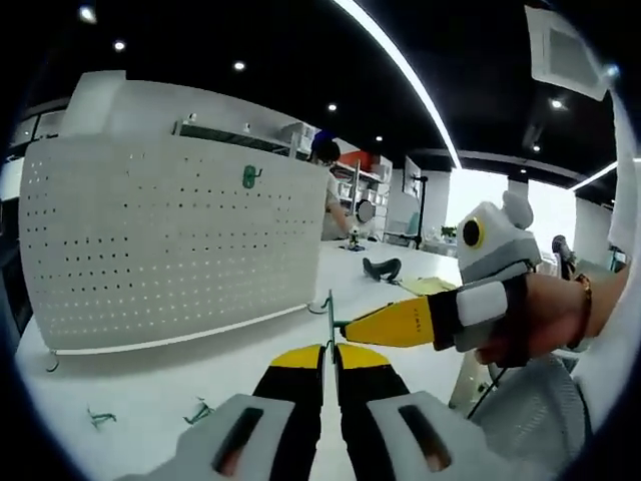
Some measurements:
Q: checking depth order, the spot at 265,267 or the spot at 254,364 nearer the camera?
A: The spot at 254,364.
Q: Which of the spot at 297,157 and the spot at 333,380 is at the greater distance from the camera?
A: Farther: the spot at 297,157
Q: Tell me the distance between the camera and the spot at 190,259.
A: It's about 32.0 centimetres away.
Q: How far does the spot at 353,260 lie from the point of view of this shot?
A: Approximately 119.4 centimetres.
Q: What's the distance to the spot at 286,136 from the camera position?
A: I'd say 286.2 centimetres.
